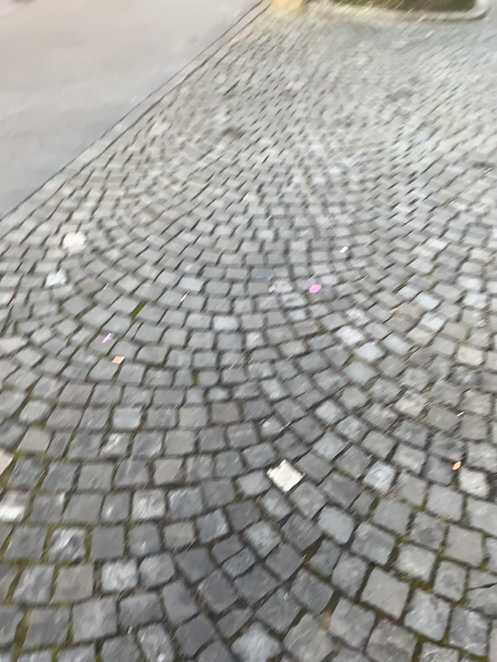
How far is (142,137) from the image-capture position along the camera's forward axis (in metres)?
3.03

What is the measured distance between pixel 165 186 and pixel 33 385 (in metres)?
1.26

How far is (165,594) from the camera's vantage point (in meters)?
1.32

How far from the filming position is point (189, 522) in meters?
1.46

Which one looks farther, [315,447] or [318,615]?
[315,447]

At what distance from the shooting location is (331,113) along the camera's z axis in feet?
10.7

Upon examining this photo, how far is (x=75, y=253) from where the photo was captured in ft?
7.64

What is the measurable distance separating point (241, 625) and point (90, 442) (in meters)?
0.69

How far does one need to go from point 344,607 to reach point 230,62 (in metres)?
3.53

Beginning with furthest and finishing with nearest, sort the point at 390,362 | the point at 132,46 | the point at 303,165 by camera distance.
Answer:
the point at 132,46
the point at 303,165
the point at 390,362

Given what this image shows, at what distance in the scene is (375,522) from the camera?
1.45m

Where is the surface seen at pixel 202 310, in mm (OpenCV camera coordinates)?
(-171, -51, 2068)

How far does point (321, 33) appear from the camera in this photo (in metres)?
4.23

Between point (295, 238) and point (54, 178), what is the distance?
1280mm

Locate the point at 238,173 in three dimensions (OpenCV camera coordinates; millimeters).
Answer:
(-46, -755, 2754)

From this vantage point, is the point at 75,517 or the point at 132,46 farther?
the point at 132,46

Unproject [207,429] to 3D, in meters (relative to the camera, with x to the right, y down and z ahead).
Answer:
(-0.12, 0.32, 1.68)

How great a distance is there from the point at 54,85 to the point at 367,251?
2473mm

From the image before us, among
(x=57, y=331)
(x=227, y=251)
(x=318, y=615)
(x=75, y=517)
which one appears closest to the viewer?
(x=318, y=615)

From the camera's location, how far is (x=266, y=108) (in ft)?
10.8

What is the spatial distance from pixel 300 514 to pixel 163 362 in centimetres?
71

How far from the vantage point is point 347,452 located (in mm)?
1610

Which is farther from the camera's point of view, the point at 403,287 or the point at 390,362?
the point at 403,287
